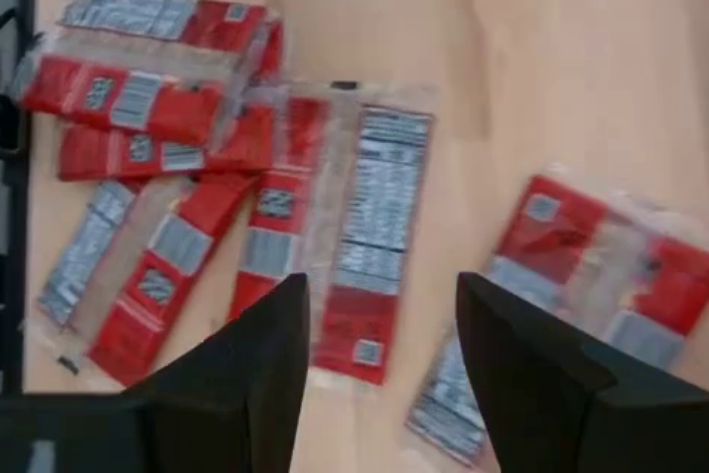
From the hand camera's perspective, the barcode near <130, 115> is offset from the gripper centerline by 5 mm up.
Taken left-right from the claw, the barcode near <130, 115> is located 144 mm to the left.
The barcode near <130, 115> lies at roughly 303 mm from the camera.
